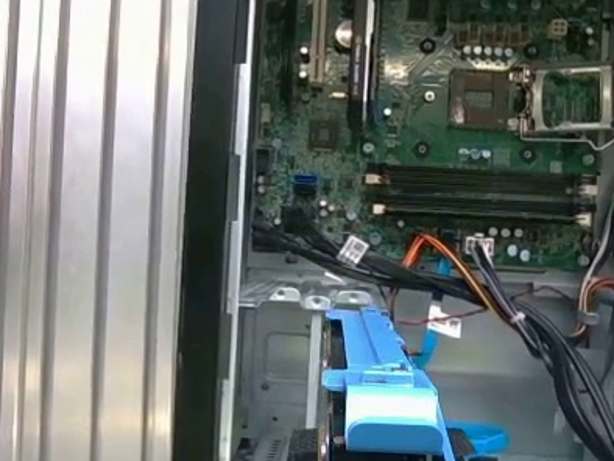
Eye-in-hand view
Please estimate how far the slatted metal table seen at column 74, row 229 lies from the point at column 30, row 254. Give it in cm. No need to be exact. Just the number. 4
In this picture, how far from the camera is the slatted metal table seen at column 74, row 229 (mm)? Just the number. 478
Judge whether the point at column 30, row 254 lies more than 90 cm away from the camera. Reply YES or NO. NO
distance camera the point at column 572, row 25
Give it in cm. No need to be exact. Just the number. 43
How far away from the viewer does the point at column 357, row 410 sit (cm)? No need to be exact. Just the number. 12
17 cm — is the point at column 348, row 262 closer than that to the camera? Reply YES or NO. NO
